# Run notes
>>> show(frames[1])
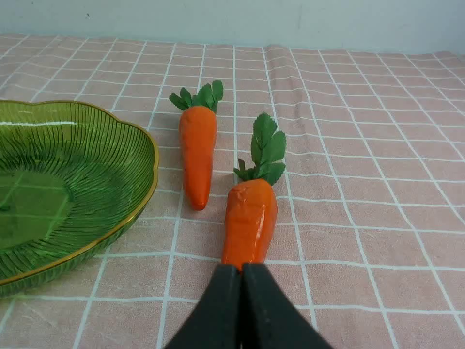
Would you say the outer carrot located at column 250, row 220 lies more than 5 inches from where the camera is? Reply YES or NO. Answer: YES
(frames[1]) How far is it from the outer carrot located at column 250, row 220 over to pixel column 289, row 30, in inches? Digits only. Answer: 19.8
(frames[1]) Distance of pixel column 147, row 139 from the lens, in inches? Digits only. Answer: 15.0
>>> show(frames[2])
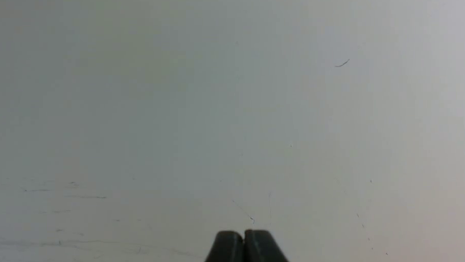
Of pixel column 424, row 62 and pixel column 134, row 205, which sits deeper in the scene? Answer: pixel column 134, row 205
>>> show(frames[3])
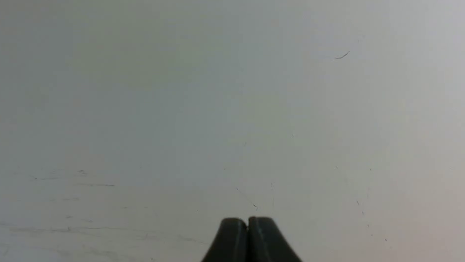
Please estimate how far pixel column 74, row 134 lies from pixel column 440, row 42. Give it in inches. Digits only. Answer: 23.0
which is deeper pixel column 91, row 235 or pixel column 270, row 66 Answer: pixel column 91, row 235
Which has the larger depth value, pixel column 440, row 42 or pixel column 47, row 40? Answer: pixel column 47, row 40
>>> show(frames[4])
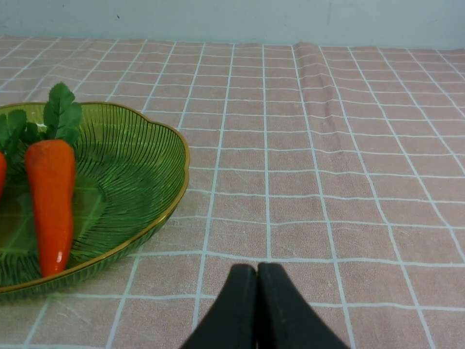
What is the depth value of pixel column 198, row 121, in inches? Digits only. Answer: 19.6
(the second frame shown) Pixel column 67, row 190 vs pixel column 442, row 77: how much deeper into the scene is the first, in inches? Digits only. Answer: 5.7
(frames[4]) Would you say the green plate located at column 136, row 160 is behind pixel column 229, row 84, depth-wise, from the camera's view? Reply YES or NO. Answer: NO
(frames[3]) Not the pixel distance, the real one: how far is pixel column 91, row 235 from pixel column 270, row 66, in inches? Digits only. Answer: 16.9
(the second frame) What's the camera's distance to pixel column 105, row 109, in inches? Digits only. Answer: 29.0
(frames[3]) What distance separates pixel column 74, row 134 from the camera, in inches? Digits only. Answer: 30.1
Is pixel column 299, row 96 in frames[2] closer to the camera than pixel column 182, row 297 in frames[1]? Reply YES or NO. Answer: NO
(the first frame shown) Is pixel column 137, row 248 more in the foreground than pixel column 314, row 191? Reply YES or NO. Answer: YES
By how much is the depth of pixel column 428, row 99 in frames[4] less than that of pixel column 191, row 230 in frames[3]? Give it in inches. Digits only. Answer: 7.7
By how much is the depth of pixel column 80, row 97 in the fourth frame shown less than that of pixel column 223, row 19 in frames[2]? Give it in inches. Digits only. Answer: 5.5
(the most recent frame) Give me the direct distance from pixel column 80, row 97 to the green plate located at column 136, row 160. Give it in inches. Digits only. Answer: 7.2
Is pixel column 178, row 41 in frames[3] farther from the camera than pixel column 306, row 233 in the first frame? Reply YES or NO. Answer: YES
